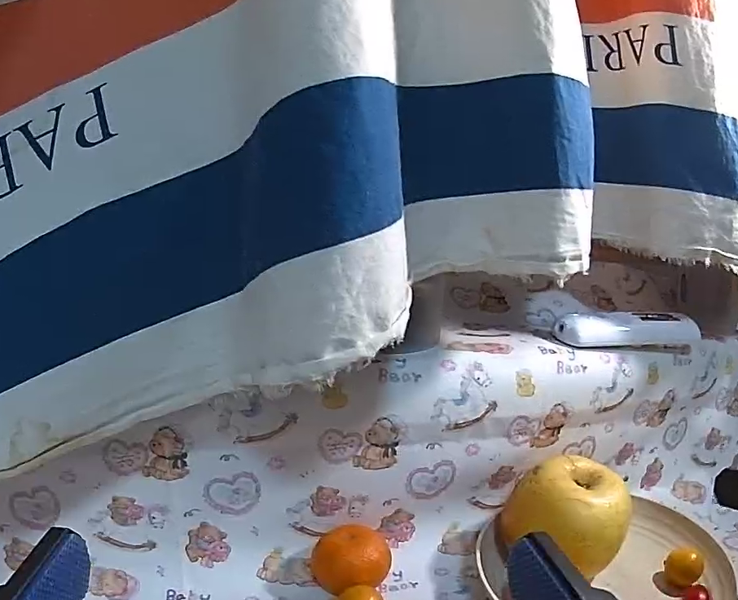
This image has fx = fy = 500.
How far does the point at (698, 333) lie from the point of view of this shot?
=> About 14.4 in
Tell me if the point at (203, 169) is farther away than the point at (475, 337). Answer yes or no.
=> No
What's nearer the camera in this picture, the point at (180, 9) or the point at (673, 131)?
=> The point at (180, 9)
How far apart, point to point, are the point at (652, 217) and the point at (180, 9)?
=> About 13.7 in
Let me know the depth of the point at (534, 336).
=> About 15.0 in
Estimate the distance between the camera and the point at (652, 217).
=> About 13.6 in
